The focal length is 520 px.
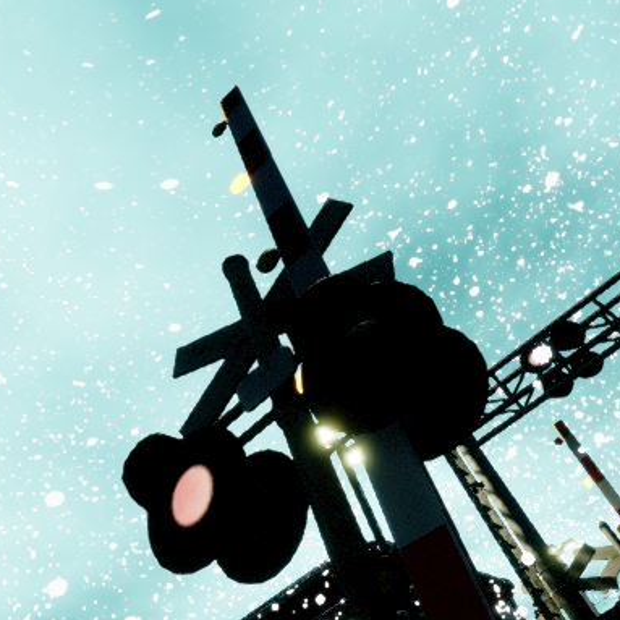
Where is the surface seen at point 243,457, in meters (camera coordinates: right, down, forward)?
(-0.34, 0.76, 2.58)

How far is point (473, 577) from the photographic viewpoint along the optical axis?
188 centimetres

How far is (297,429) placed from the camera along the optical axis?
2.67m

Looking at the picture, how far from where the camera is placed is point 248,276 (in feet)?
12.2

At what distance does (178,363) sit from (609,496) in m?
11.2

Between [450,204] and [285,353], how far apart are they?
679 centimetres

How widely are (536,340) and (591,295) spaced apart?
1.52 meters

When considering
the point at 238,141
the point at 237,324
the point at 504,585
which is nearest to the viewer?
the point at 237,324

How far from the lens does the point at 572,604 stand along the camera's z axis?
9.58m

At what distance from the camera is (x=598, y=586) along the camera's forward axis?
10125 mm

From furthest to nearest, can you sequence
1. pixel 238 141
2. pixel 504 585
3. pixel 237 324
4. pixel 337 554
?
pixel 504 585, pixel 238 141, pixel 237 324, pixel 337 554

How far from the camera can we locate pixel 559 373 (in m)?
12.8

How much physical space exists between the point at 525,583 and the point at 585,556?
4.87 feet

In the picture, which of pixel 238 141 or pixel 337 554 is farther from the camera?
pixel 238 141

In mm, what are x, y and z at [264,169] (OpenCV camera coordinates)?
(-382, -1132, 4276)

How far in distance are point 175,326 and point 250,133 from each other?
228 centimetres

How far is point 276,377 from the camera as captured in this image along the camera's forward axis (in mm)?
2836

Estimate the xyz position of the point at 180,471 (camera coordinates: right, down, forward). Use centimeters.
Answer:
(-73, 91, 282)

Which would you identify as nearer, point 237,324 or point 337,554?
point 337,554

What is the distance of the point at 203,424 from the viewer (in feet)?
11.3

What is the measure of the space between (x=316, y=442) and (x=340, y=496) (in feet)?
1.04

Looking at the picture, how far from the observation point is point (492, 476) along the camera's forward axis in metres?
11.6
